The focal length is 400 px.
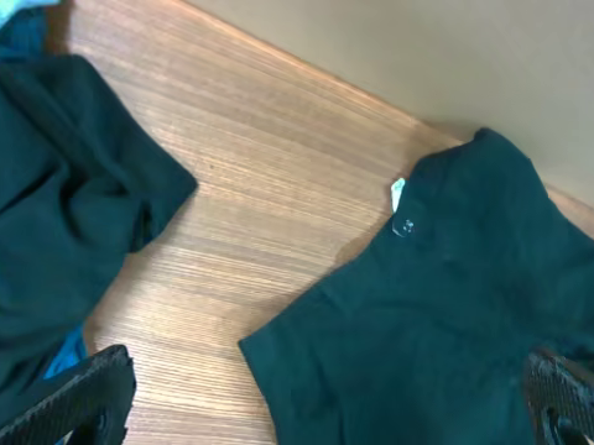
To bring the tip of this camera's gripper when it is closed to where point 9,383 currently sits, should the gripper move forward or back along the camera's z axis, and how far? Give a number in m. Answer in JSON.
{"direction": "forward", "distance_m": 0.187}

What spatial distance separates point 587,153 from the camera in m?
0.470

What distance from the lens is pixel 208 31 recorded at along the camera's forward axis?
0.431 meters

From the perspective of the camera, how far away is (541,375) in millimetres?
84

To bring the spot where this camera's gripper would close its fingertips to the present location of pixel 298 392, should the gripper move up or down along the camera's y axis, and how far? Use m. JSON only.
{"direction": "down", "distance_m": 0.128}

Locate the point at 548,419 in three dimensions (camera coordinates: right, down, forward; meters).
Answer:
(0.054, 0.042, 0.081)

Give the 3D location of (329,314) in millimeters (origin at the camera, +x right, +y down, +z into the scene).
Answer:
(35, 96, 416)

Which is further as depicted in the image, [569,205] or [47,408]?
[569,205]

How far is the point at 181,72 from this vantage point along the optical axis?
414 mm

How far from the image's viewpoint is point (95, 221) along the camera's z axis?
0.987ft

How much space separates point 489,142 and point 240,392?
0.401 metres

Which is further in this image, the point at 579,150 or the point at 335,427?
the point at 579,150

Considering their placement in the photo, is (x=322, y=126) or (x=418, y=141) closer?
(x=322, y=126)

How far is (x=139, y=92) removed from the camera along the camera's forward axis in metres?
0.398

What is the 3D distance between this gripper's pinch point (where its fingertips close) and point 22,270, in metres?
0.267

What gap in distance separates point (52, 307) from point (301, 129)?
287 mm

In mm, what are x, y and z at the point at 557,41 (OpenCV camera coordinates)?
(225, -157, 326)

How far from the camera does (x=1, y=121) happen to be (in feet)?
0.892

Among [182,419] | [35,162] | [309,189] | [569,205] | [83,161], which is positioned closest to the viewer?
[35,162]

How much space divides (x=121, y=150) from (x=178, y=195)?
0.196ft

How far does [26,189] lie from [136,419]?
0.681ft

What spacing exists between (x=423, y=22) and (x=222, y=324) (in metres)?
0.337

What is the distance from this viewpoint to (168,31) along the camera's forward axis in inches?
16.40

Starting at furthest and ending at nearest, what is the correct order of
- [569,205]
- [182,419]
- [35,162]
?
[569,205] → [182,419] → [35,162]

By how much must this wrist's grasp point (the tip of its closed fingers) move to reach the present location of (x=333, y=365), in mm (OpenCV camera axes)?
(30, 110, 308)

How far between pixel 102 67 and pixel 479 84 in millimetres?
377

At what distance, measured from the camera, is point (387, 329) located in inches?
17.15
